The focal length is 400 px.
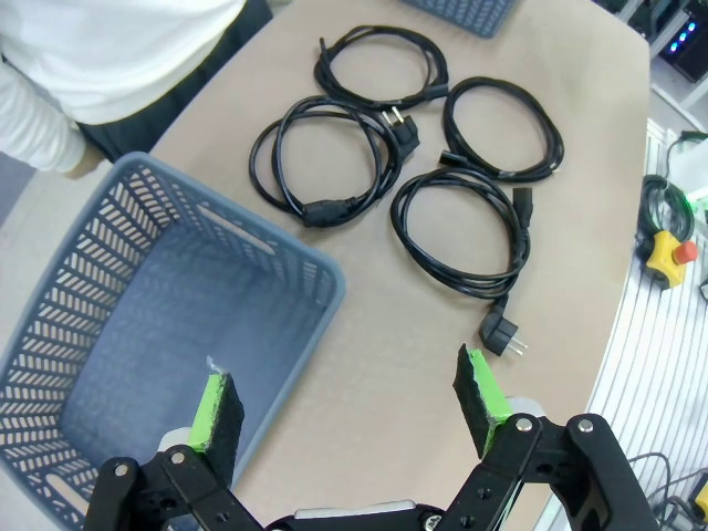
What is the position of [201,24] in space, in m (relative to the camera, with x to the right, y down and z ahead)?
(-0.200, -0.320, 0.425)

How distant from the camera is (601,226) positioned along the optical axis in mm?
457

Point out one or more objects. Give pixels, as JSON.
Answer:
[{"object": "cables", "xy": [465, 232]}]

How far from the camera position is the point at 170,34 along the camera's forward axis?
400 mm

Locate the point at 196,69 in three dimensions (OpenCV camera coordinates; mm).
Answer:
(-229, -291, 493)

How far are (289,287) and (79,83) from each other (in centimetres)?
37.0

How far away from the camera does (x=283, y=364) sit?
15.06 inches

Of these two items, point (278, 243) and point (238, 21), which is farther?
point (238, 21)

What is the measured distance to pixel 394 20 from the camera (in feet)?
1.705

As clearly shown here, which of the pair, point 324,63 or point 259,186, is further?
point 324,63

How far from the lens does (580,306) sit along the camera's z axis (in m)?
0.425

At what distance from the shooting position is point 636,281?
601mm

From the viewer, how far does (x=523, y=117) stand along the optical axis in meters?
0.490

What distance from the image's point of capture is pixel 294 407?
0.373 m

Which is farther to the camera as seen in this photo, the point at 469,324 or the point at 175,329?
the point at 469,324

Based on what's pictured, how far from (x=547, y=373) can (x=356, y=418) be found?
0.705 ft

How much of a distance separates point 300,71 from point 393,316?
33.7cm

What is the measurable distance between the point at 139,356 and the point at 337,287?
24.2 cm
